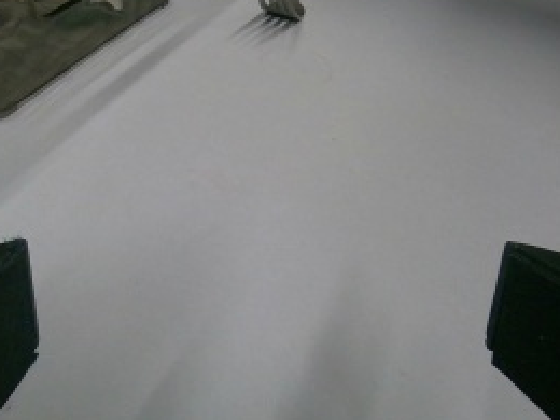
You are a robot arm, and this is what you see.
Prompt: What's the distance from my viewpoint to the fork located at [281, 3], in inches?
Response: 11.6in

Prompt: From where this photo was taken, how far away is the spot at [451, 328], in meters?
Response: 0.167m

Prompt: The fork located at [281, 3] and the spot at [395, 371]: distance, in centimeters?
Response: 23.2cm

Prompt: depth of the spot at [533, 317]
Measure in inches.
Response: 3.2in

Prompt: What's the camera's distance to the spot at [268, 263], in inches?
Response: 6.7in

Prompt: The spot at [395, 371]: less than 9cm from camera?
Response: no

